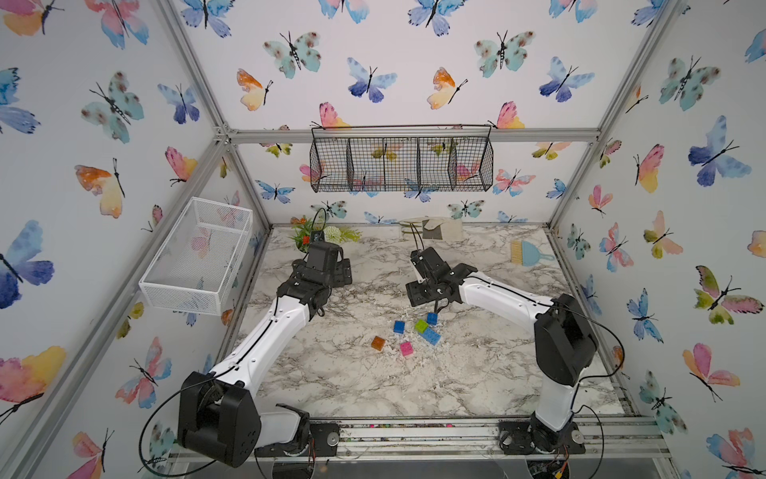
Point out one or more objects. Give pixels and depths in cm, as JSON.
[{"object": "orange lego brick", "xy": [378, 343], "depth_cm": 90.0}, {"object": "small blue lego brick", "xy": [398, 327], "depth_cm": 93.3}, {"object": "pink lego brick", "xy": [406, 347], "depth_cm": 88.9}, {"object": "long blue lego brick", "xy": [430, 335], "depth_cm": 92.1}, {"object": "green lego brick", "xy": [421, 325], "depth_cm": 91.8}, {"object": "potted flower plant", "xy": [303, 227], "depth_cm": 98.3}]
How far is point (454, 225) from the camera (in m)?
1.236
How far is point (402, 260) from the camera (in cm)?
112.3
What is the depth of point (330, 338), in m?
0.929
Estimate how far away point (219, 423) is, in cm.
40.2
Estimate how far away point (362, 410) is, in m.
0.803
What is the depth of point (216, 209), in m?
0.778
